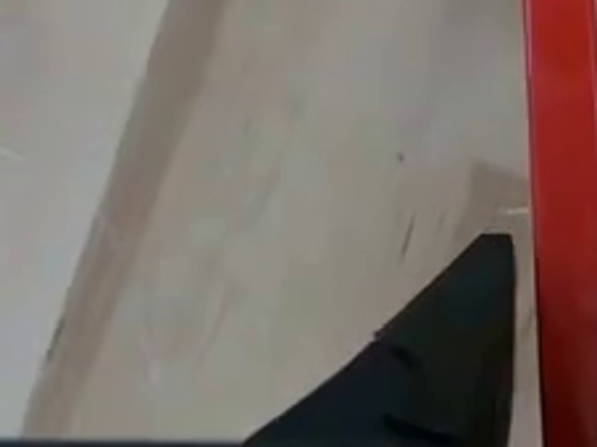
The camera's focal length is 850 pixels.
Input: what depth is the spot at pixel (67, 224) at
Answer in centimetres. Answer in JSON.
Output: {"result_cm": 18.1}
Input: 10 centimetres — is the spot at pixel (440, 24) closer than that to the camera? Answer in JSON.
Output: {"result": false}
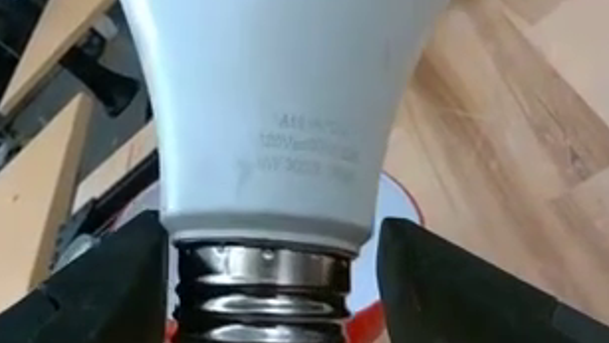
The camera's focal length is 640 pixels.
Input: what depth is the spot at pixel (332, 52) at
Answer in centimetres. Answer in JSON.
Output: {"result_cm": 9.3}
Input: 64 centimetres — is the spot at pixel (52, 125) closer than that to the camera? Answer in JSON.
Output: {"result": false}
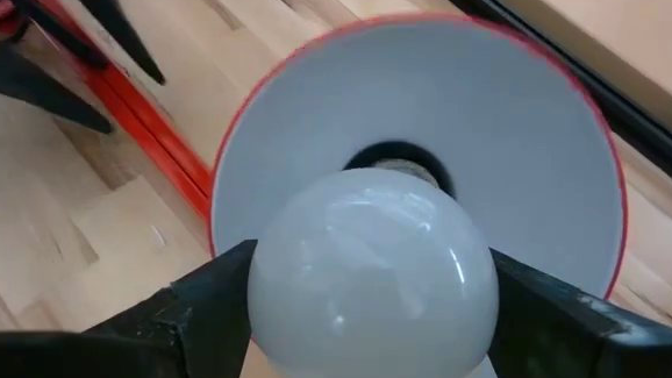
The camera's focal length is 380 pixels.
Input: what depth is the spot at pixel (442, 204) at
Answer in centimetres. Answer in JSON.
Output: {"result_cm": 8.5}
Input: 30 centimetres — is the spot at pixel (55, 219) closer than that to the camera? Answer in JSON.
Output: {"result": true}
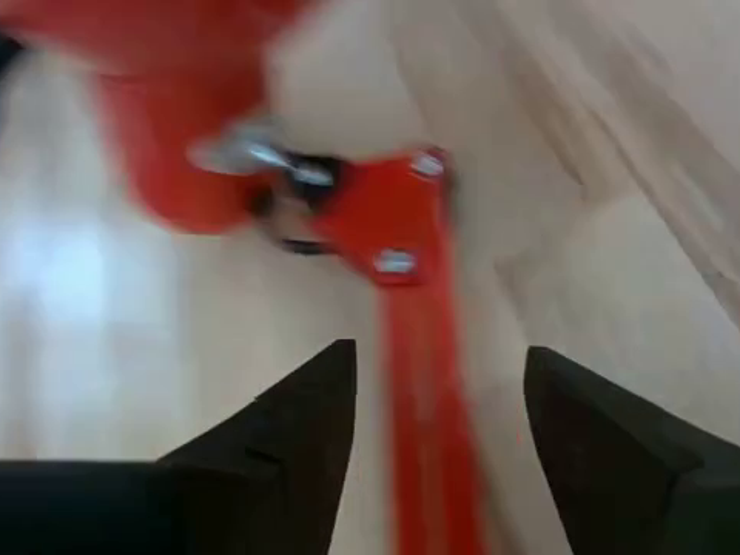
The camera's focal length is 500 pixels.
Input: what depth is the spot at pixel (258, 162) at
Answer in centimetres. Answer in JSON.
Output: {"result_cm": 17.0}
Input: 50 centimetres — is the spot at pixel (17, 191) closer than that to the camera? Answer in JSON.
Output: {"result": true}
